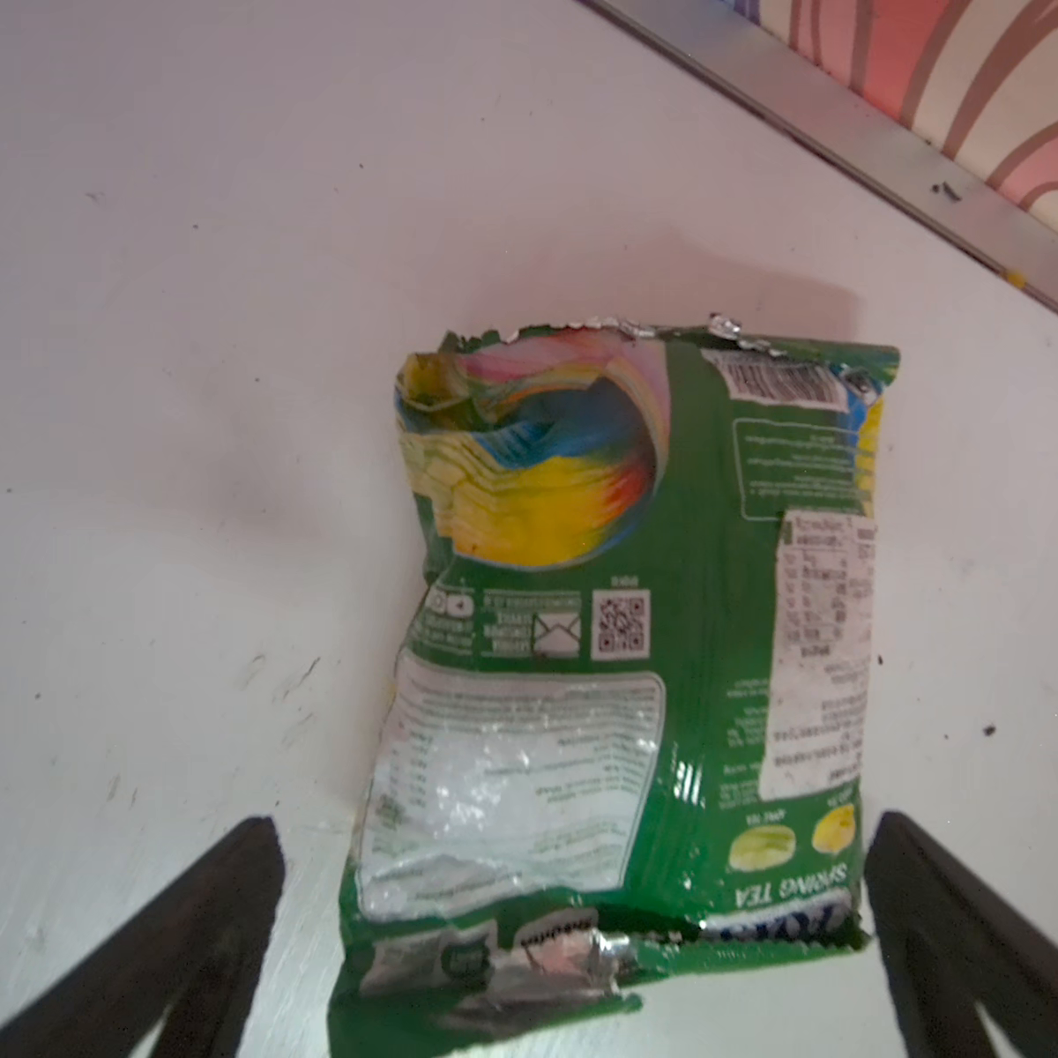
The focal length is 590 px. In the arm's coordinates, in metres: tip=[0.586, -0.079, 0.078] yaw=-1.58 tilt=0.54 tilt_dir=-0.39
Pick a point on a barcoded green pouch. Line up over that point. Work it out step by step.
Barcoded green pouch: at (607, 828)
Spot straight below the gripper: (537, 800)
Offset right in the picture ~ 0.015 m
Offset up in the picture ~ -0.009 m
Picture right, in the arm's axes = (cos(yaw), sin(yaw)) = (cos(-1.58), sin(-1.58)) = (-0.009, -1.000)
Picture up, in the arm's axes = (-sin(yaw), cos(yaw)) = (1.000, -0.009)
Move = offset right * picture right + offset up * picture up = 0.015 * (-0.009, -1.000) + (-0.009) * (1.000, -0.009) = (-0.009, -0.015) m
Target = tip + move = (0.586, -0.079) + (-0.009, -0.015) = (0.577, -0.094) m
Distance to move = sqrt((-0.009)**2 + (-0.015)**2) = 0.017 m
Lined up before the move (within 0.02 m)? 0.017 < 0.02, so yes
